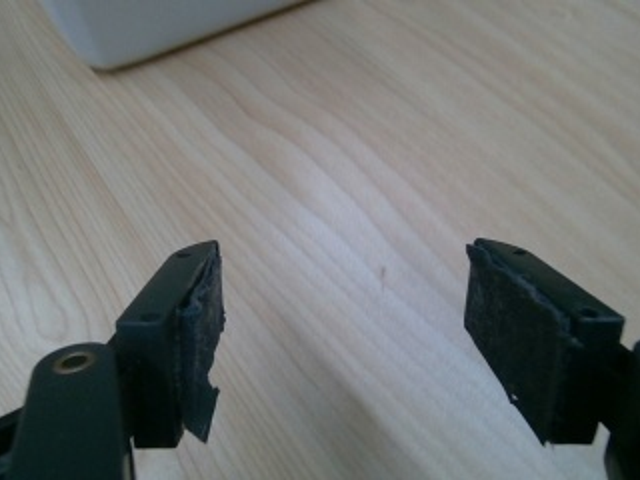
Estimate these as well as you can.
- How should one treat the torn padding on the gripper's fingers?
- Gently, to avoid further tearing.
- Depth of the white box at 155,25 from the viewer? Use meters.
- 0.195 m
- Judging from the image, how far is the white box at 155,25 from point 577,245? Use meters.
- 0.208 m
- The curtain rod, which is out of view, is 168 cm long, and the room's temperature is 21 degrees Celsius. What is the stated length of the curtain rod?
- 168 cm.
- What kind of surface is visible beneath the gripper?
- The surface is light-coloured wood or a wood-effect material with a visible grain.
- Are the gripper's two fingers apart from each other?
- Yes, they are apart.
